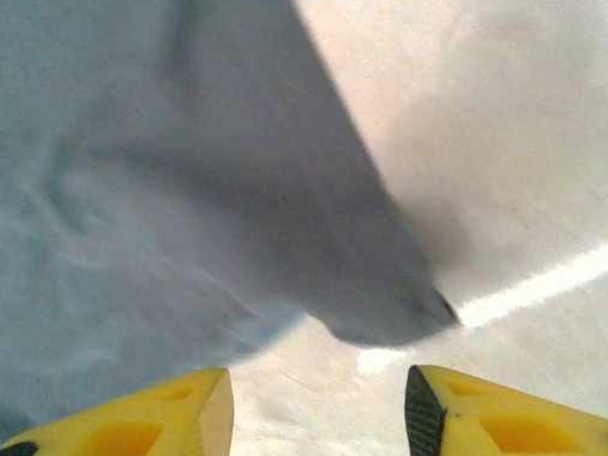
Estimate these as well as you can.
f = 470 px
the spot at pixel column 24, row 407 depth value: 29cm.
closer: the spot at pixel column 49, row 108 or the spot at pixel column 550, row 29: The spot at pixel column 550, row 29.
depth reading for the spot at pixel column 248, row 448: 22cm.
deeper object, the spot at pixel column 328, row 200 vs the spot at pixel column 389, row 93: The spot at pixel column 328, row 200.
